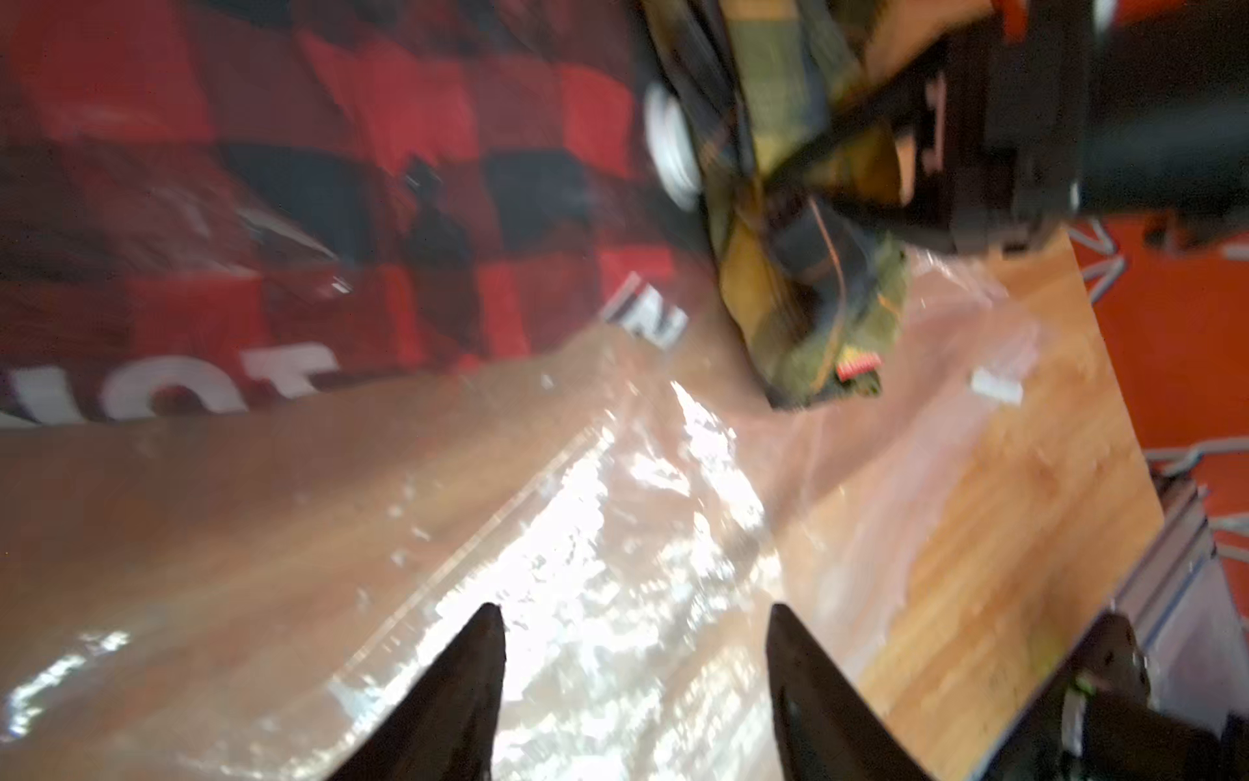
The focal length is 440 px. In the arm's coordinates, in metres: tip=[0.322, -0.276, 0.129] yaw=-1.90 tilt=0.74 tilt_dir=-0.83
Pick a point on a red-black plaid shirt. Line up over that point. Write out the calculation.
Red-black plaid shirt: at (405, 170)
Spot straight below the gripper: (533, 540)
Error right in the picture: about -0.056 m
Error up in the picture: about 0.123 m
Picture right, in the arm's axes = (cos(yaw), sin(yaw)) = (cos(-1.90), sin(-1.90)) = (-0.323, -0.946)
Picture up, in the arm's axes = (-sin(yaw), cos(yaw)) = (0.946, -0.323)
Move = error right * picture right + error up * picture up = -0.056 * (-0.323, -0.946) + 0.123 * (0.946, -0.323) = (0.134, 0.013) m
Target = tip + move = (0.322, -0.276) + (0.134, 0.013) = (0.456, -0.263) m
Length of the move = sqrt(0.134^2 + 0.013^2) = 0.135 m
Lined up before moving (within 0.02 m)? 0.135 >= 0.02, so no
